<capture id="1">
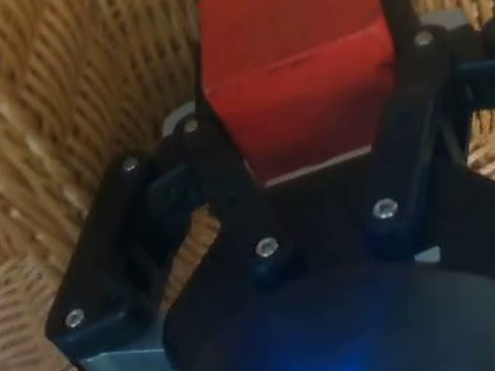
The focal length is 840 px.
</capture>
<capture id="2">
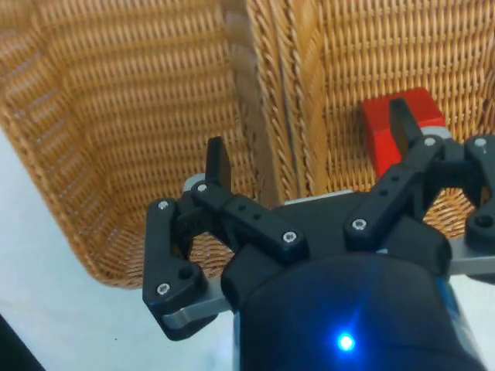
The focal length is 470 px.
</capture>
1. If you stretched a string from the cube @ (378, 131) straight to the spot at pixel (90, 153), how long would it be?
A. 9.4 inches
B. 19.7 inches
A
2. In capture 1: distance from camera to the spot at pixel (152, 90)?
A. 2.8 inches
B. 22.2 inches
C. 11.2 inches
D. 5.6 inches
C
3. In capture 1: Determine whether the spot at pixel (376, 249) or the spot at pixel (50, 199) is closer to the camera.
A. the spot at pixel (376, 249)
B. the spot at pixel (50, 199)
A
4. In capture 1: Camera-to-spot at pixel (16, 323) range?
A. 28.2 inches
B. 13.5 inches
B
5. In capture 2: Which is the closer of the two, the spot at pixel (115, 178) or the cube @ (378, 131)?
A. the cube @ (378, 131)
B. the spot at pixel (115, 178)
A
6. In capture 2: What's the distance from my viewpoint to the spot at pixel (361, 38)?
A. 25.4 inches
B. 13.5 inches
B
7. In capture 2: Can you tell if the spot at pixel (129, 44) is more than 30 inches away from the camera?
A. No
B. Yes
A
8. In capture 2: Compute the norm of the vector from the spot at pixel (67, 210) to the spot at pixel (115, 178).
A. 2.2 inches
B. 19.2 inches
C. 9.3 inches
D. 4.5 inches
A
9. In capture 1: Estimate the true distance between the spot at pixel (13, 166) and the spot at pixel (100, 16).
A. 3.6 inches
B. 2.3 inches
B
